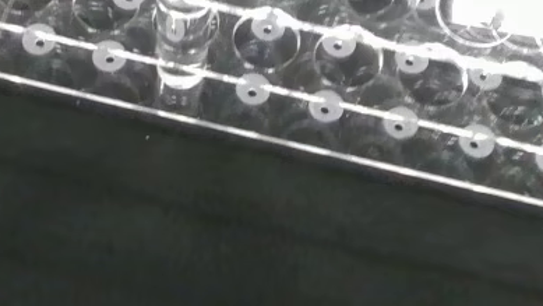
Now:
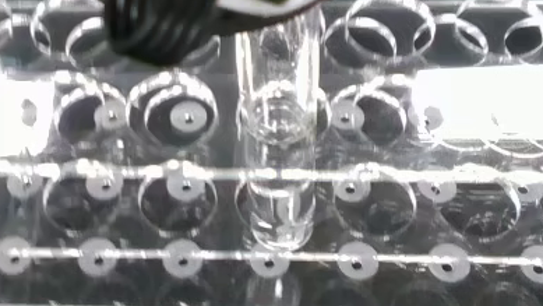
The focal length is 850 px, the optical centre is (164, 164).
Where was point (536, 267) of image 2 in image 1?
[397, 124]
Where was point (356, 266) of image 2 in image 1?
[252, 92]
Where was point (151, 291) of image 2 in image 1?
[82, 78]
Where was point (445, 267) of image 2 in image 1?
[324, 109]
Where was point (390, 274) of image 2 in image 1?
[284, 106]
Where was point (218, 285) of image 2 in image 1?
[137, 85]
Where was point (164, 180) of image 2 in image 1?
out of view
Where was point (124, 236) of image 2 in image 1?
[67, 26]
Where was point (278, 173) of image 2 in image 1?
out of view
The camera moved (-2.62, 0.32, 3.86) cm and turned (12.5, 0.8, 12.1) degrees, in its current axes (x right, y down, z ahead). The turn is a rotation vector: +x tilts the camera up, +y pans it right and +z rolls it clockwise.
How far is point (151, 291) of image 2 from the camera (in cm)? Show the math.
Same point in image 1: (82, 78)
Lens distortion: small
Without the rotation = (82, 78) rotated by (-12.5, -0.8, -12.1) degrees = (73, 283)
Disparity in x = 73 - 151 = -78 px
Pixels from centre = 73 - 164 = -91 px
Depth = (focal length * move right - pixels from centre * move ahead) / disparity = (850 * (-2.62) - (-91) * 3.86) / (-78) = (-2227 - (-351.26)) / (-78) = -1875.74 / (-78) = 24.0 cm
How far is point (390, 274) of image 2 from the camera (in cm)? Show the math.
Same point in image 1: (284, 106)
Lens distortion: small
Without the rotation = (284, 106) rotated by (-12.5, -0.8, -12.1) degrees = (277, 268)
Disparity in x = 277 - 390 = -113 px
Pixels from centre = 277 - 164 = 113 px
Depth = (focal length * move right - pixels from centre * move ahead) / disparity = (850 * (-2.62) - 113 * 3.86) / (-113) = (-2227 - 436.18) / (-113) = -2663.18 / (-113) = 23.6 cm
